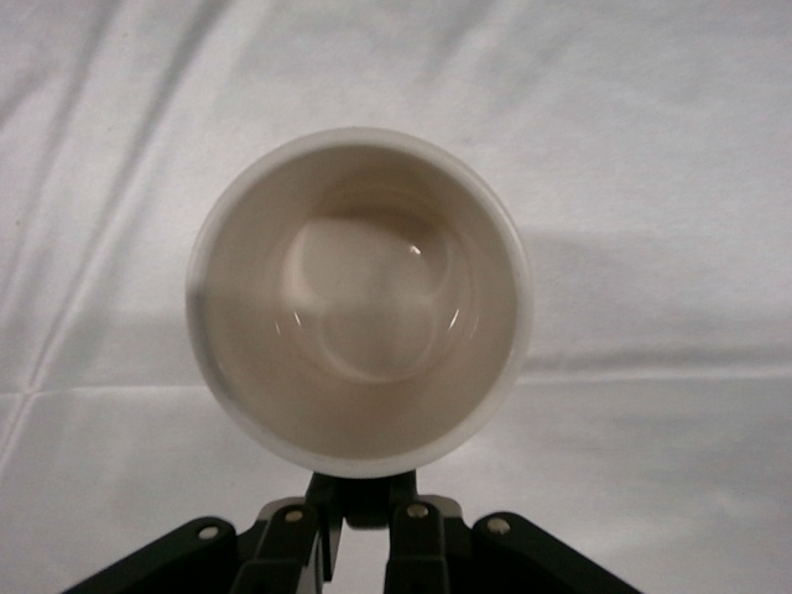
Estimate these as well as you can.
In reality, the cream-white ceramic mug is 9.7 cm wide.
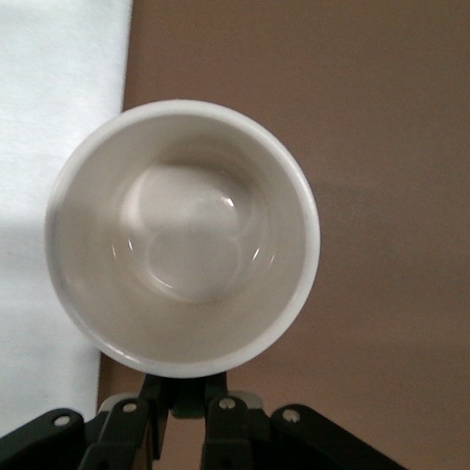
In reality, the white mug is 9.4 cm wide.
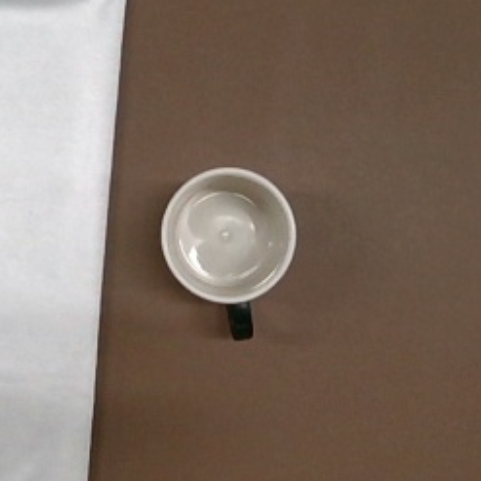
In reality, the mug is 10.2 cm wide.
